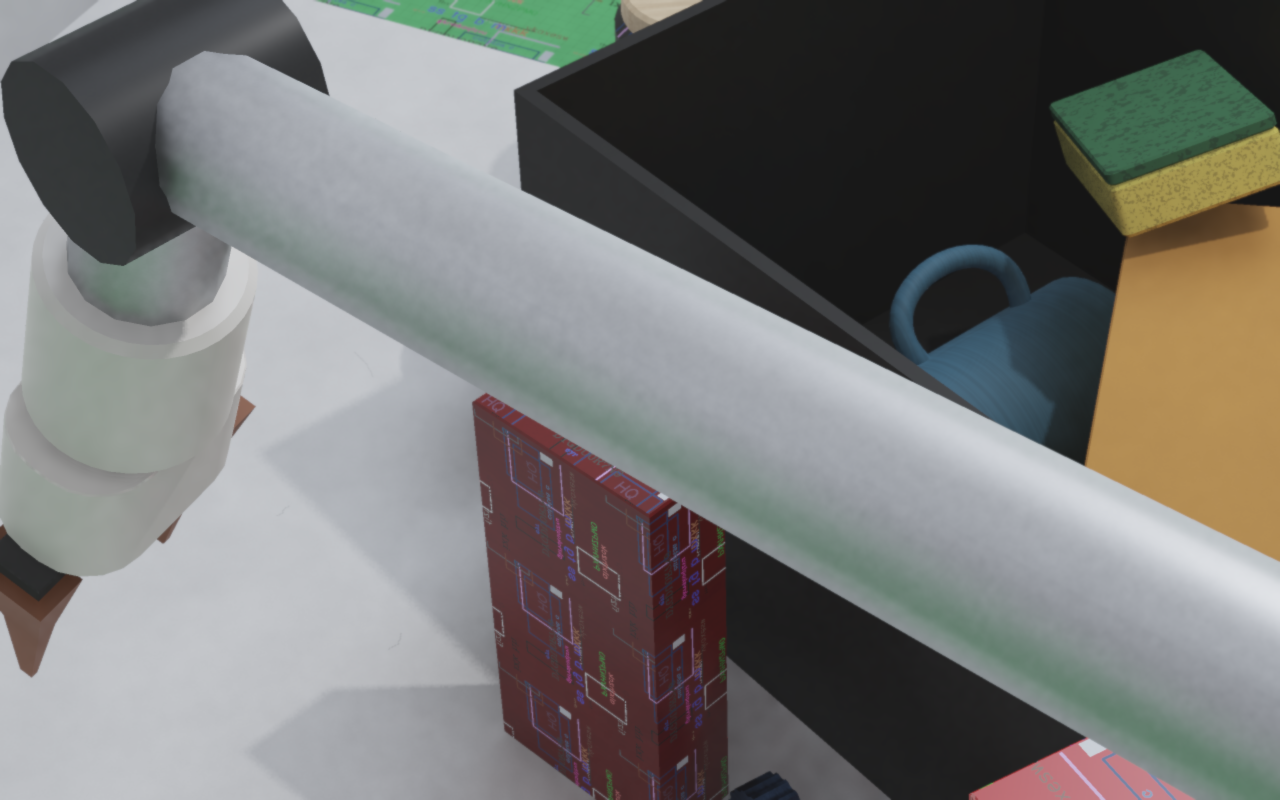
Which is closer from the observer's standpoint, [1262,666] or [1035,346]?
[1262,666]

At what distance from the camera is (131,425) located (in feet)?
2.571

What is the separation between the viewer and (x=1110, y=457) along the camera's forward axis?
94.6 centimetres

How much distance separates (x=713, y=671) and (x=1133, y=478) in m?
0.172

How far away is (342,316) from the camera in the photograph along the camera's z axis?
4.159ft

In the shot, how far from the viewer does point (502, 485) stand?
961mm

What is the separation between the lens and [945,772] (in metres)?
0.989

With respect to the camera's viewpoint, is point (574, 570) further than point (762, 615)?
No

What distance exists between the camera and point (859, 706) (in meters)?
1.020

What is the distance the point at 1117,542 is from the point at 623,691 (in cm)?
50.4

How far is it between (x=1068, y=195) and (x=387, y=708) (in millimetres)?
421

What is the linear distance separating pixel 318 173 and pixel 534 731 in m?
0.451

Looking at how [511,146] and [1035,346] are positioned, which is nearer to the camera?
[1035,346]

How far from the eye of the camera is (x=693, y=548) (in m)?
0.929

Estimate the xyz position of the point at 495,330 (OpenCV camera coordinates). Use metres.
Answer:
(-0.032, -0.016, 0.589)

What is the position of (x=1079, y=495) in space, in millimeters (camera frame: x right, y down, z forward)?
(84, 18, 498)

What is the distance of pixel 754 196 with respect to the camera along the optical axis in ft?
3.750
